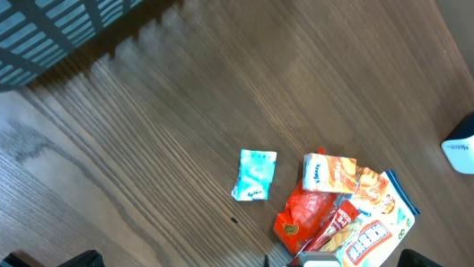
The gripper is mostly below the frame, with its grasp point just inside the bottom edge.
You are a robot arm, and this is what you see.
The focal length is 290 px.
Q1. Tell me how far the end effector's fingertips are from the grey basket seen at (21, 32).
a) 22.9 centimeters
b) 65.3 centimeters
c) 38.7 centimeters
d) 110.2 centimeters
A1. a

